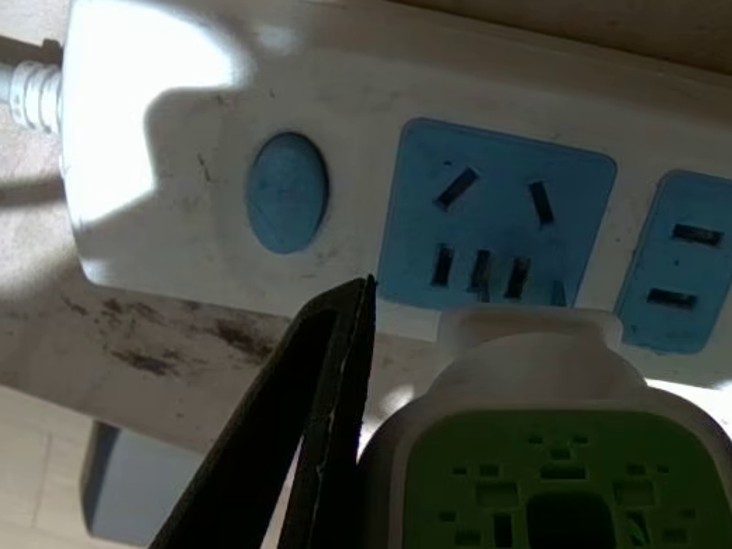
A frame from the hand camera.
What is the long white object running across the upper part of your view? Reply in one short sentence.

It is a power strip.

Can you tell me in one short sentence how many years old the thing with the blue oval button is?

I can't tell its age from a photo.

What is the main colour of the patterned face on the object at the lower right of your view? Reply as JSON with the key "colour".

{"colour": "green"}

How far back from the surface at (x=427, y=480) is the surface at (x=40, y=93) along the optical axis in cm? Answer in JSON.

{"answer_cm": 7.4}

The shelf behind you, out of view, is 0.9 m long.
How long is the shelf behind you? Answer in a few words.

0.9 m long

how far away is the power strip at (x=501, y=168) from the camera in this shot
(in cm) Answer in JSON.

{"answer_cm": 14.7}

